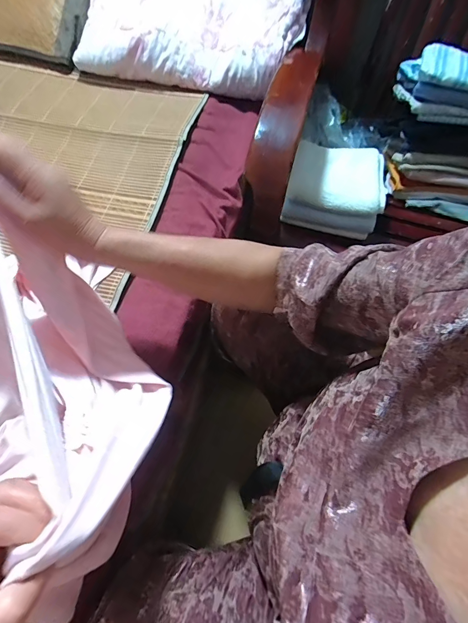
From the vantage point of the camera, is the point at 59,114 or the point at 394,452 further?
the point at 59,114

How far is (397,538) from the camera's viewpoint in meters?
0.21

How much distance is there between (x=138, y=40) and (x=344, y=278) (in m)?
0.68

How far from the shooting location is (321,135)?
752 mm

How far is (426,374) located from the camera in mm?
216

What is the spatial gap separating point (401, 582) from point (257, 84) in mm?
784

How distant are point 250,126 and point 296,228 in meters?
0.22

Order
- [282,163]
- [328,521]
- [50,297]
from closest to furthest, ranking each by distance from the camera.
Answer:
[328,521] < [50,297] < [282,163]

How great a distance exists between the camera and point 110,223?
21.75 inches

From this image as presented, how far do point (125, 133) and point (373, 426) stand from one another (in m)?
0.66

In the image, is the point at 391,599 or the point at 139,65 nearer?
the point at 391,599

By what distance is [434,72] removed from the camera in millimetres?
622

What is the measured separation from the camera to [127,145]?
0.63m

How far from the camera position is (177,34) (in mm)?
674

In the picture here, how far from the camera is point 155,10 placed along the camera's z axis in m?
0.68

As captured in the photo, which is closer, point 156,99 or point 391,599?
point 391,599

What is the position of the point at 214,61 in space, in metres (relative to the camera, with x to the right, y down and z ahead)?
(-0.039, -0.504, 0.683)

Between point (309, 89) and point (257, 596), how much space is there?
2.469 feet

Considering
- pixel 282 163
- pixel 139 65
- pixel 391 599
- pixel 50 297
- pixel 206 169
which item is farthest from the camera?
pixel 139 65

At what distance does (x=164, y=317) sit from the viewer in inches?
19.61

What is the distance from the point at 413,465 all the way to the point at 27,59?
103.0 cm

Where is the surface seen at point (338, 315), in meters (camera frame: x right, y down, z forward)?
(0.102, 0.004, 0.331)

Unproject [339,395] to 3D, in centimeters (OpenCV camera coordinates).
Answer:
(10.0, 7.9, 32.1)
